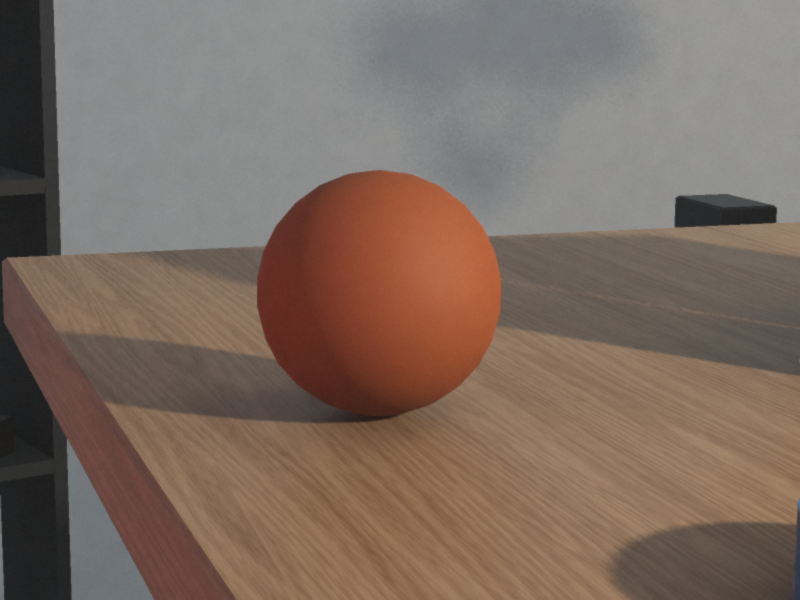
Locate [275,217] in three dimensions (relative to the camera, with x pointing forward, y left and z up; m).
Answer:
(4.120, 0.309, 0.205)

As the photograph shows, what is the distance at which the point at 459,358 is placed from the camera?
0.435 metres

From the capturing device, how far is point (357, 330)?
42.2 cm

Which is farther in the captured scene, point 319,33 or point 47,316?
point 319,33

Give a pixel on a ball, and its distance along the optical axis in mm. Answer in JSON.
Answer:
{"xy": [378, 293], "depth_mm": 420}

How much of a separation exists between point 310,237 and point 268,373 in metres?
0.085

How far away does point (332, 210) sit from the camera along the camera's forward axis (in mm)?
431

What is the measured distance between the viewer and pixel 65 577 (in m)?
1.817

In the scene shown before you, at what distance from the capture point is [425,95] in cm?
399.0

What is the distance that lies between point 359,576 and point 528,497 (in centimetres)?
6.5

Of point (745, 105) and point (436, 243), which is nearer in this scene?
point (436, 243)

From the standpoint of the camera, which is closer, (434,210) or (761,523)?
(761,523)

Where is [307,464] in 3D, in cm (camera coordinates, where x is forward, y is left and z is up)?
(41.0, 2.3, -4.1)

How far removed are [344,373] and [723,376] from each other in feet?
0.445

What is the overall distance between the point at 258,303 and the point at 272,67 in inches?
144.10

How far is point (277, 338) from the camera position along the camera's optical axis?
43.8 centimetres

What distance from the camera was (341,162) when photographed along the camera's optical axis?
159.89 inches

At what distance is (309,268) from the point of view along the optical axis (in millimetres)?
426
